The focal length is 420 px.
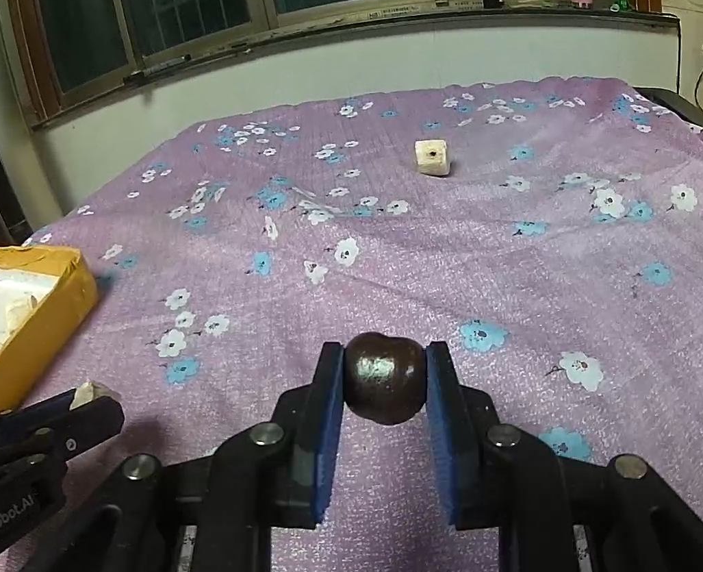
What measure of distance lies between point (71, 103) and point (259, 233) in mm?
1977

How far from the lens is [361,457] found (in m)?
0.172

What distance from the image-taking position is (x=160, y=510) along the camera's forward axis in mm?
61

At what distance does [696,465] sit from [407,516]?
0.123 m

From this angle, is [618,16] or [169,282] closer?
[169,282]

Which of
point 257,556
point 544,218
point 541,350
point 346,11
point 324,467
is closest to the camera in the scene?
point 257,556

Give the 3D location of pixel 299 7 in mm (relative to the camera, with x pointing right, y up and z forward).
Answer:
(-202, 974, 1246)

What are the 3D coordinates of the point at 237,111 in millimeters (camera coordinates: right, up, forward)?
(-422, 619, 1386)

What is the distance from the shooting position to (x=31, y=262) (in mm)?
339

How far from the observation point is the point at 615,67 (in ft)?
3.243

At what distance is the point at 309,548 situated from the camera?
141 millimetres

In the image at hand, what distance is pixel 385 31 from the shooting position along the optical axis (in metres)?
1.119

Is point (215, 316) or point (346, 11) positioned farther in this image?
point (346, 11)

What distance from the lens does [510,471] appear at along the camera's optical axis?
0.215 feet

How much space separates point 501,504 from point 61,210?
8.182ft

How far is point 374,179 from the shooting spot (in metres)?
0.388

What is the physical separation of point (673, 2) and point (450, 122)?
3.697ft

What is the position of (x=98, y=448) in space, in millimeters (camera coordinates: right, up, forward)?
(-143, -93, 193)

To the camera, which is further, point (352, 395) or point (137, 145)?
point (137, 145)

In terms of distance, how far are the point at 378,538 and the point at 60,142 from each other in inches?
87.37

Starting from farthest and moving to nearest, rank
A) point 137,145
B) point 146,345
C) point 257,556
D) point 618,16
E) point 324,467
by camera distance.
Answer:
point 137,145
point 618,16
point 146,345
point 324,467
point 257,556

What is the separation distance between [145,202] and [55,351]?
0.268 m

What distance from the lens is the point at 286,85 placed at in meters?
1.297
